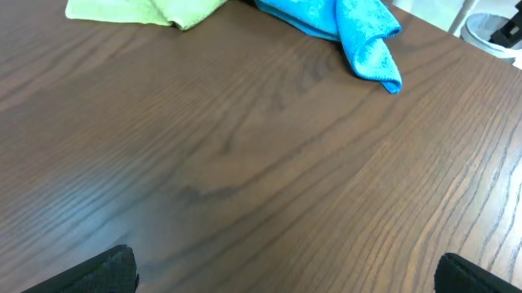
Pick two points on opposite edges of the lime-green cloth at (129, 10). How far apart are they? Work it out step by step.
Physical size ≈ 17.4 cm
Edges: (66, 10), (214, 10)
Size in the image = 214 − 66 = 148 px
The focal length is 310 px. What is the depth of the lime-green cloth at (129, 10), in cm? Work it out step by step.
Distance from the camera = focal length × physical size / size in the image = 310 × 17.4 / 148 = 36.4 cm
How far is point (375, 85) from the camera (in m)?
0.346
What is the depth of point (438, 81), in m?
0.361
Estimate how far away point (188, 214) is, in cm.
24.2
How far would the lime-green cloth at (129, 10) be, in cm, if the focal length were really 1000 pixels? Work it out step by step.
Distance from the camera = focal length × physical size / size in the image = 1000 × 17.4 / 148 = 117.6 cm
